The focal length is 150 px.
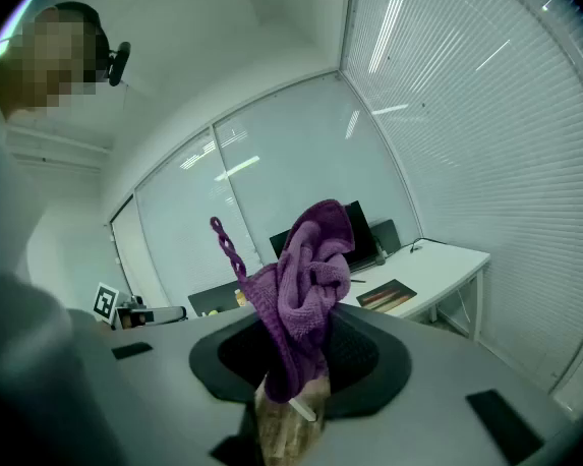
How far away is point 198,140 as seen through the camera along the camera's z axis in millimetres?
1209

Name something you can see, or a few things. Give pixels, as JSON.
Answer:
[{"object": "purple cloth", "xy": [307, 279]}]

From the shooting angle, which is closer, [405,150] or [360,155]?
[405,150]

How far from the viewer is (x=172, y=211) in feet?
4.245

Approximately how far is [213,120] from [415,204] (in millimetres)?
1860

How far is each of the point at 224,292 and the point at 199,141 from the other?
4.510ft

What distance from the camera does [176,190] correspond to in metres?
1.275

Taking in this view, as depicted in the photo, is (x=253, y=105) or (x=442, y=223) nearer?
(x=442, y=223)

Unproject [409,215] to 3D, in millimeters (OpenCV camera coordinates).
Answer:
(896, -134, 978)

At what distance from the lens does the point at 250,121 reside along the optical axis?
1.106m

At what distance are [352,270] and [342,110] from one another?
1.253 m

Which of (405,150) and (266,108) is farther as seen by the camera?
(266,108)

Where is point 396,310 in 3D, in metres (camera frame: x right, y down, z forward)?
(0.416, 0.318, 0.501)

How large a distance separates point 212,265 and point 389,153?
169.4cm

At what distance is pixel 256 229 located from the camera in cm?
116.1

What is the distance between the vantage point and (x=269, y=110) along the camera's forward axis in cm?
107.4

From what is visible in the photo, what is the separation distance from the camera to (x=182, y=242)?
1.287 m

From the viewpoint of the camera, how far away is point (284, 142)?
1075mm
